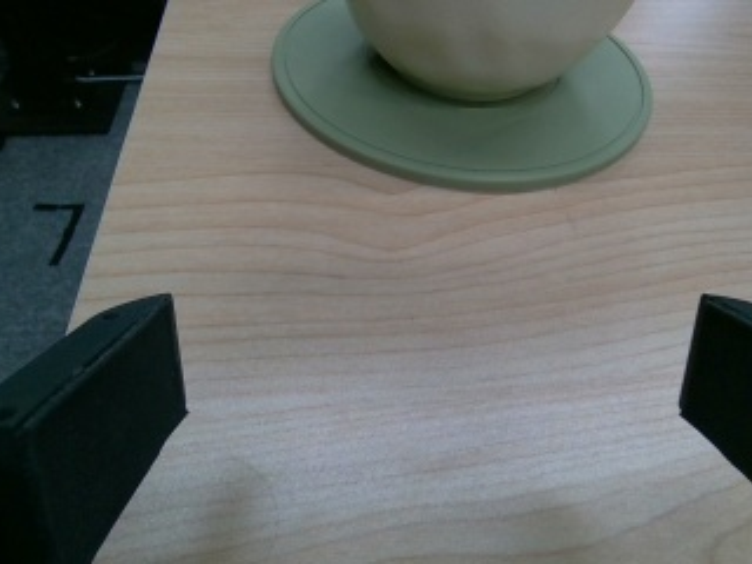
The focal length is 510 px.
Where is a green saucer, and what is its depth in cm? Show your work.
Pixel: (522, 144)
Opposite edges: (275, 77), (645, 128)
Span in the image = sqrt((645 - 275)^2 + (128 - 77)^2) = 373 px
Real span: about 14.4 cm
Distance from the camera = focal length * real span / span in the image = 510 * 14.4 / 373 = 19.7 cm
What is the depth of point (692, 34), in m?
0.254
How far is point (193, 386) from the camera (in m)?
0.124
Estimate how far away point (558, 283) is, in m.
0.150
